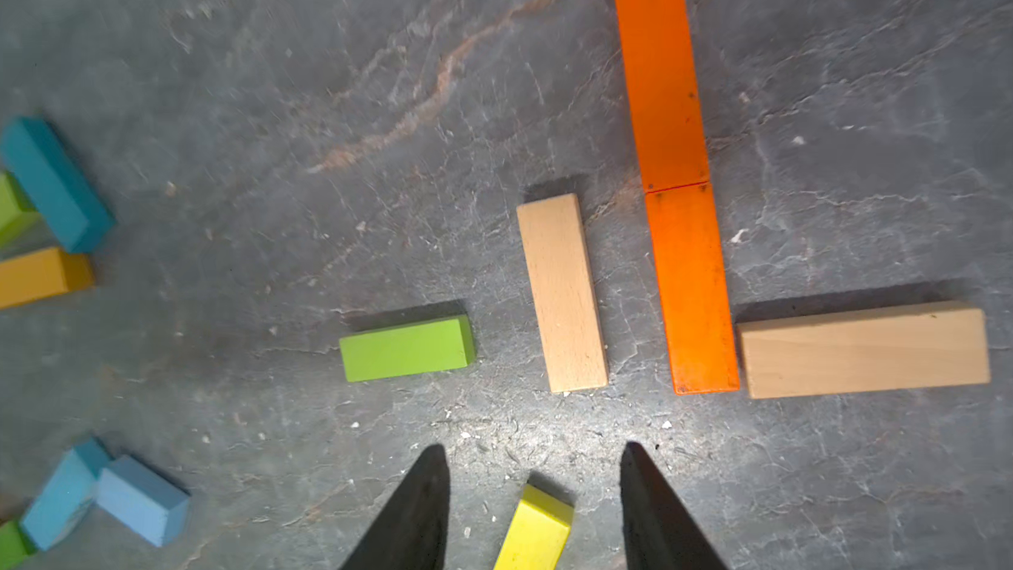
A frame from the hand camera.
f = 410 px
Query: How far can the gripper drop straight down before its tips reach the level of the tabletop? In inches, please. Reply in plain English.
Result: I'd estimate 4.9 inches.
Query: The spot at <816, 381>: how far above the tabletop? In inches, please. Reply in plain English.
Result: It's 0.6 inches up.
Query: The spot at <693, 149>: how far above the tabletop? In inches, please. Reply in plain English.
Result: Its height is 0.6 inches.
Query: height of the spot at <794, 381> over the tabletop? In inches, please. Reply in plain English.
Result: It's 0.6 inches up.
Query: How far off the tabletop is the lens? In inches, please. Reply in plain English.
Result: It's 8.4 inches up.
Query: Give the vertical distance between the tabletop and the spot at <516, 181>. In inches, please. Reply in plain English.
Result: Its height is 0.0 inches.
